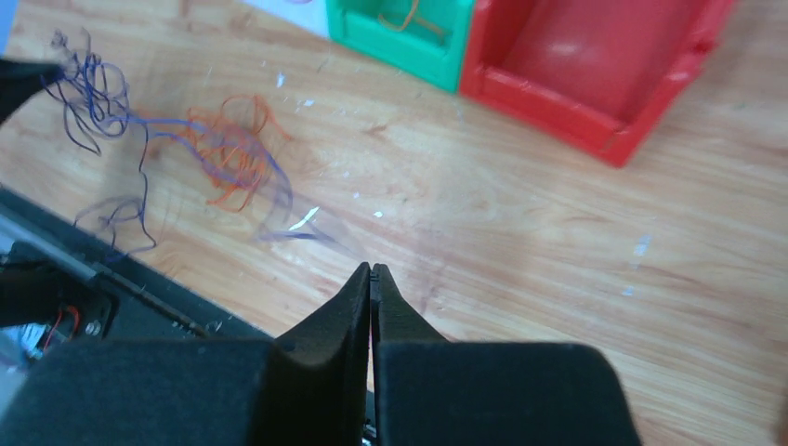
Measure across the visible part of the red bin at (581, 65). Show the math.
Real span ≈ 13.0 cm
Opposite edges: (460, 83), (689, 83)
Span in pixels = 689 − 460 = 229 px
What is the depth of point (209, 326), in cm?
39.5
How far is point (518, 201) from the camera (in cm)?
29.5
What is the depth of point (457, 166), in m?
0.31
